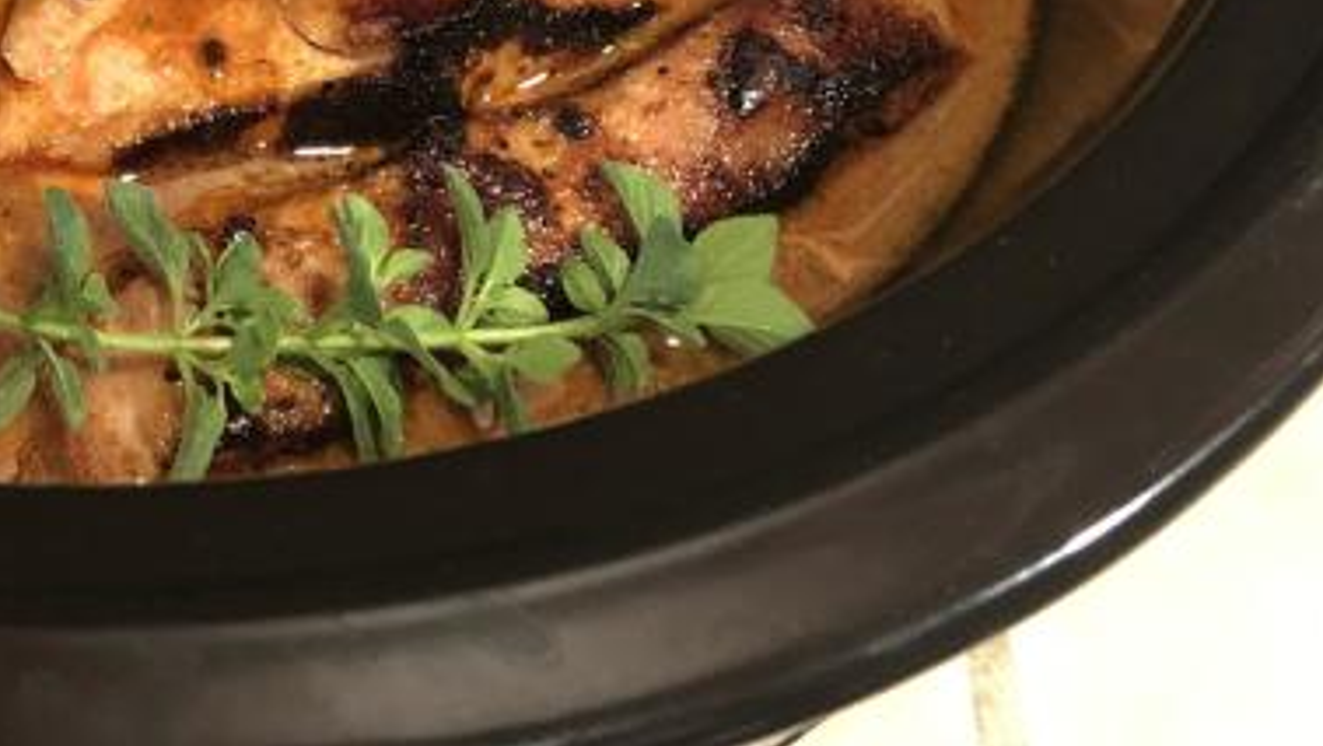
Now find how far the fresh oregano sprig at (71, 292) is from the browned pork rib at (677, 117).
[A] 19 cm [B] 2 cm [C] 9 cm [D] 4 cm

C

